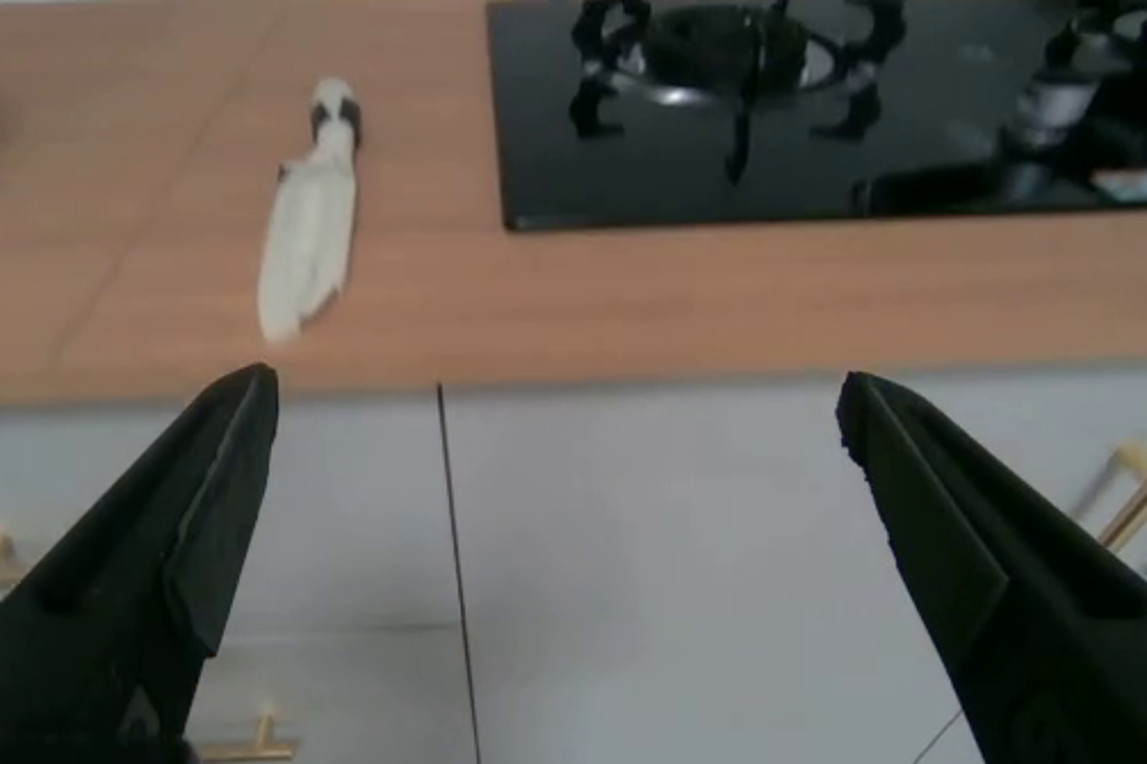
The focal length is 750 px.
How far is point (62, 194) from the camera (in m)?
0.368
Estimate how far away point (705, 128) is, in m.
0.409
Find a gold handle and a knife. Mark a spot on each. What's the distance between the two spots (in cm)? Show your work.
Gold handle: at (263, 751), depth ≈ 60.4 cm
Knife: at (313, 215), depth ≈ 34.0 cm
Difference across the image ≈ 38.6 cm
Depth difference = 60.4 − 34.0 = 26.4 cm
Total distance = √(difference across the image² + depth difference²) = √(38.6² + 26.4²) = 46.8 cm
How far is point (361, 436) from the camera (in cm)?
34.8
